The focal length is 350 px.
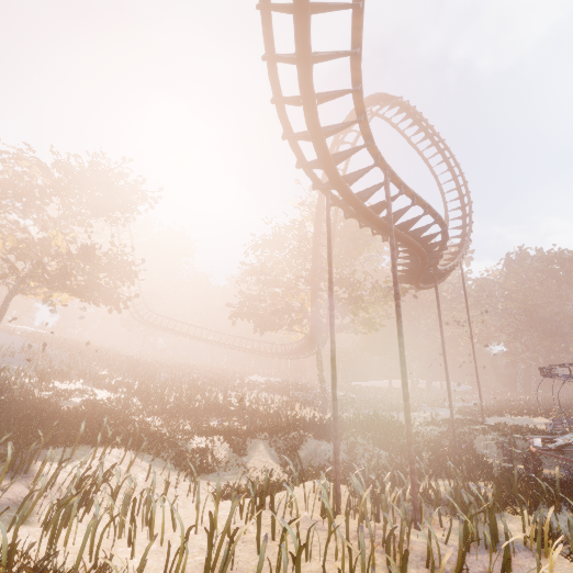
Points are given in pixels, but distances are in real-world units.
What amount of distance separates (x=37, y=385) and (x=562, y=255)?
7834 centimetres

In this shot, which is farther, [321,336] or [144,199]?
[321,336]

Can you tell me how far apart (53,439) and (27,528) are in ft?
18.1

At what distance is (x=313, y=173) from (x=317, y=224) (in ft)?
46.3

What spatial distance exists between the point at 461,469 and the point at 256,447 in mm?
8964

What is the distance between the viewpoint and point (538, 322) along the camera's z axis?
5916 centimetres

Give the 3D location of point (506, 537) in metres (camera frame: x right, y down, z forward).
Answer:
(3.84, 4.36, 5.89)

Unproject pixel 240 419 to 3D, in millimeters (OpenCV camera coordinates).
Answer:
(-2867, 8663, 22918)

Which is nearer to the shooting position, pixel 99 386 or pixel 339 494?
pixel 339 494

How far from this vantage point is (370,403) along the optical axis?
43.3 m

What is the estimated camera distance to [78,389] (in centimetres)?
2355

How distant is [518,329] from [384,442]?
72574 millimetres

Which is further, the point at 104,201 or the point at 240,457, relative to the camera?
the point at 104,201

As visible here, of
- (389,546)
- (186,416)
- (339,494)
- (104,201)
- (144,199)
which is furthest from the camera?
(144,199)

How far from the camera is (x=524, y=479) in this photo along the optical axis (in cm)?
1322

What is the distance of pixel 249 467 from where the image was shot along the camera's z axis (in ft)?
46.6

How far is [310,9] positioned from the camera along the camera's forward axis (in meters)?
7.10

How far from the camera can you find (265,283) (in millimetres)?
29775

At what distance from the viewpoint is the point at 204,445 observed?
15.4m

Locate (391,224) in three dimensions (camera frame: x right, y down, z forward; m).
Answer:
(3.02, -1.76, 9.88)

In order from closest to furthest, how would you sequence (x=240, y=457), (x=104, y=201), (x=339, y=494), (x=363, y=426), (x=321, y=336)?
(x=339, y=494)
(x=240, y=457)
(x=363, y=426)
(x=104, y=201)
(x=321, y=336)

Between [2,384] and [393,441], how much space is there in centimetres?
2137

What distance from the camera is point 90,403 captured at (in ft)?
66.5
